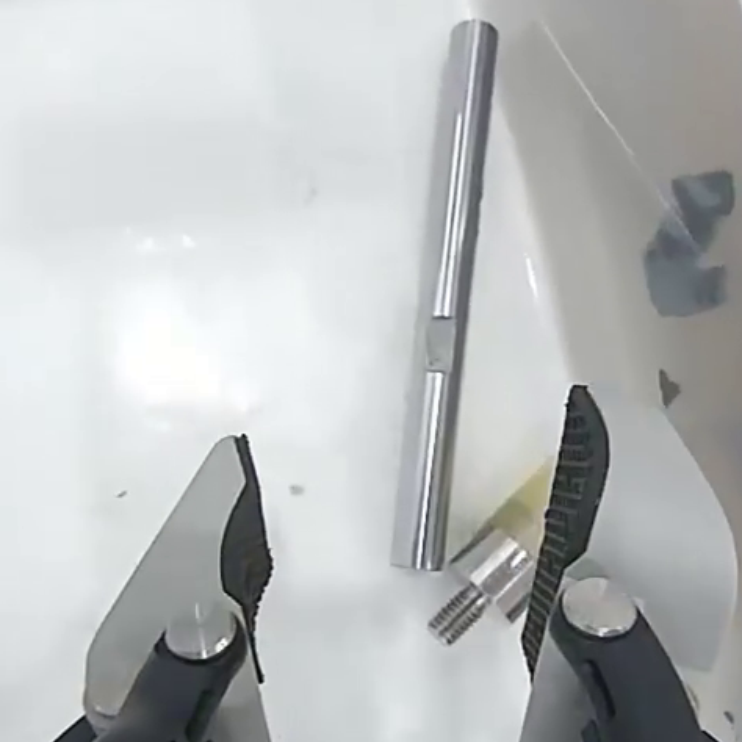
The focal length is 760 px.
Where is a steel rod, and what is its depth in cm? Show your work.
Pixel: (451, 285)
Edge pixels: (416, 570), (473, 19)
Apparent span = √((473 - 416)² + (570 - 19)²) = 554 px
Real span ≈ 15.5 cm
Depth = focal length · real span / apparent span = 760 · 15.5 / 554 = 21.3 cm
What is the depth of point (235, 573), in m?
0.10
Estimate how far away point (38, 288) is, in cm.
19.3
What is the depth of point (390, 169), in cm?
21.0
